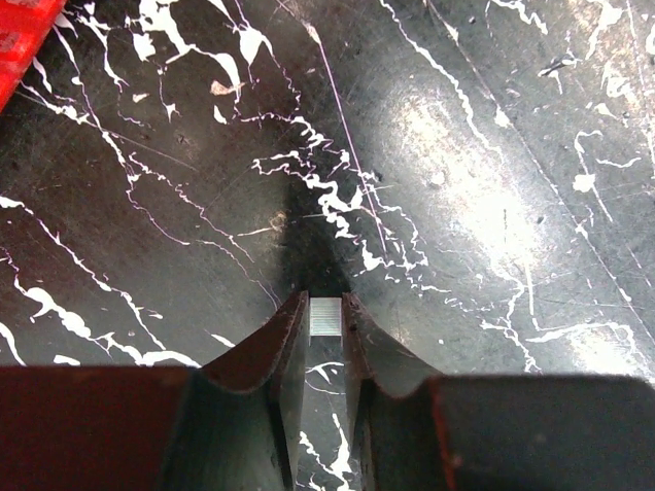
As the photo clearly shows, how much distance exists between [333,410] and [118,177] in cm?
12.4

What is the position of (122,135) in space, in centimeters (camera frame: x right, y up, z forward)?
(-7.0, 3.7, 13.6)

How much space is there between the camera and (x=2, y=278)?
15.6 cm

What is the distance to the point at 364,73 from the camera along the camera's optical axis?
0.413ft

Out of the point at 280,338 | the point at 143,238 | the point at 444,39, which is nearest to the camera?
the point at 280,338

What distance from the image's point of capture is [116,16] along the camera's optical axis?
0.406 ft

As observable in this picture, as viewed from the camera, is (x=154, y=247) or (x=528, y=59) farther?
(x=154, y=247)

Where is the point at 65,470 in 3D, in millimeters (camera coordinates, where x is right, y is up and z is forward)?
(-19, -17, 29)

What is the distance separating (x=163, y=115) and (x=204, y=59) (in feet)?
0.076

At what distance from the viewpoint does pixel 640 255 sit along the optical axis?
0.462 feet

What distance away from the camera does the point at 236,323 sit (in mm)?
157

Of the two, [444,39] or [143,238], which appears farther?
[143,238]

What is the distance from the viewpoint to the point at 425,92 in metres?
0.127

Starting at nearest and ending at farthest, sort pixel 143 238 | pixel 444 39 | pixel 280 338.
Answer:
pixel 280 338 < pixel 444 39 < pixel 143 238

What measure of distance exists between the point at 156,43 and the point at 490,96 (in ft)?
0.350

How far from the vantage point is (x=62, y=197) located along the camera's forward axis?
0.144 meters

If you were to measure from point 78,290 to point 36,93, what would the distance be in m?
0.072

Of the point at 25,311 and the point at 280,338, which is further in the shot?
the point at 25,311

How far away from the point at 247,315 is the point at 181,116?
7.6cm

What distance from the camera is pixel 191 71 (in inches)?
5.04

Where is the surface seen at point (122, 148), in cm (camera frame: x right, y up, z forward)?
(-7.0, 3.3, 13.7)

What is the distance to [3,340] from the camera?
165 mm

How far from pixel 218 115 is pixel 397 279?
8.4cm
